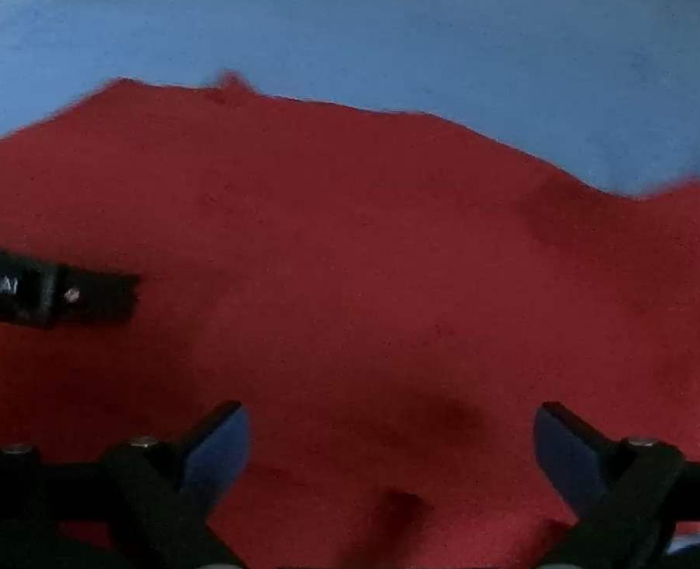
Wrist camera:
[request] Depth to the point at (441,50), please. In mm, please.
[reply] 370 mm
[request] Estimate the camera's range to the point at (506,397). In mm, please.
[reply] 192 mm
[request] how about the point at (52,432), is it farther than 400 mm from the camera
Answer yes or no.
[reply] No
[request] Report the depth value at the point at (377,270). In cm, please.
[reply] 23.2 cm
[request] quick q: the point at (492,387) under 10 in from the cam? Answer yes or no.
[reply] Yes
